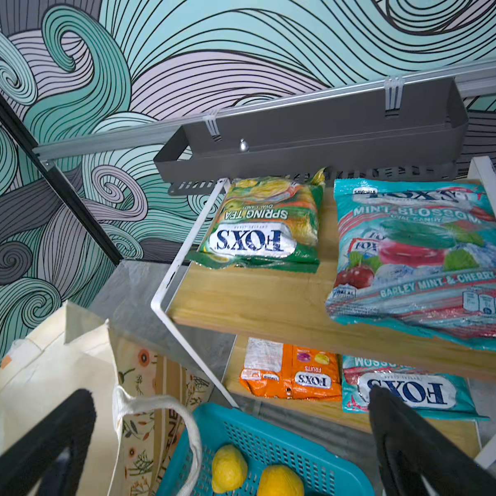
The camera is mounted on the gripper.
Tell me whether the jaws would still fall short of the teal snack packet at pixel (423, 257) once pushed 6.1 cm along their axis.
yes

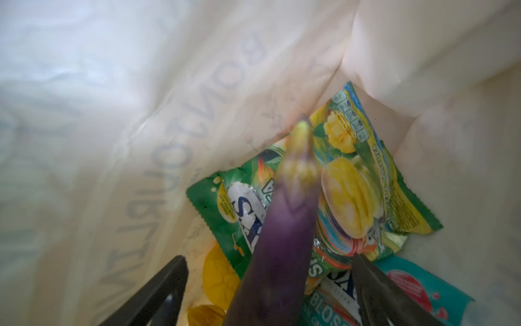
Tell me whether the jaws would still fall short of the green packet at pixel (354, 181) once pushed 7 cm along their axis.
no

